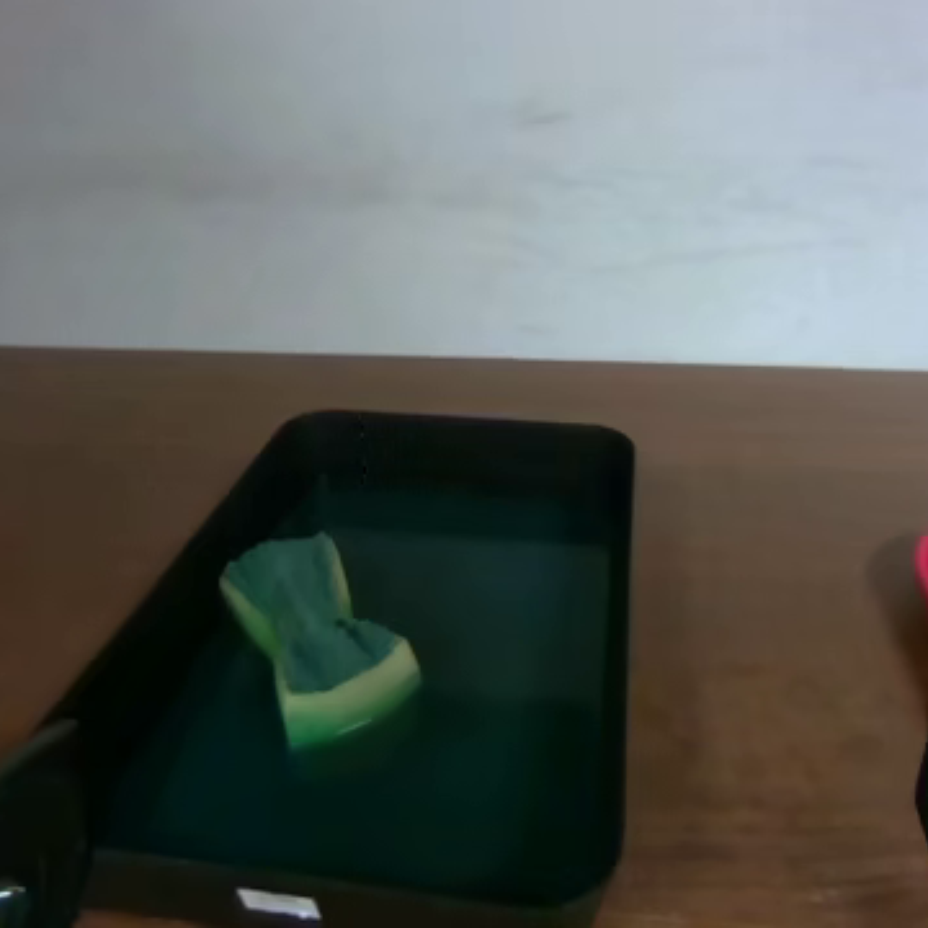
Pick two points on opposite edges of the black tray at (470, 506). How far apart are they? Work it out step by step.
True size ~ 19.5 cm
Opposite edges: (95, 661), (624, 678)
Size in pixels = sqrt((624 - 95)**2 + (678 - 661)**2) = 529 px
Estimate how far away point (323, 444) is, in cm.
46.3
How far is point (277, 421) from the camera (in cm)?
53.9
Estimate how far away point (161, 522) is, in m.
0.439
